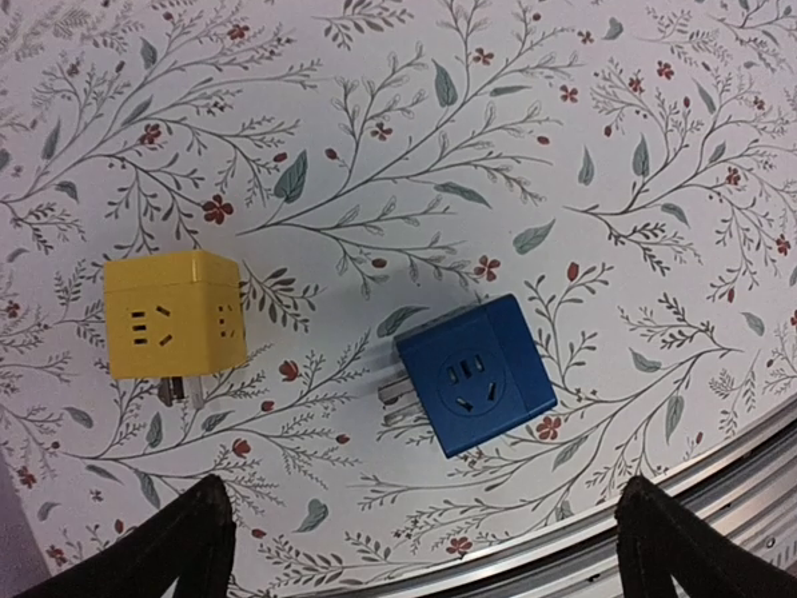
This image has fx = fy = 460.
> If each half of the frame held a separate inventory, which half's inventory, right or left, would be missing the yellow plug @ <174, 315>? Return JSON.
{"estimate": "right"}
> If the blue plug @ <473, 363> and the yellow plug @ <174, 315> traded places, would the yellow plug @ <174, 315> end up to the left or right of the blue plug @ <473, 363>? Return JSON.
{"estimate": "right"}
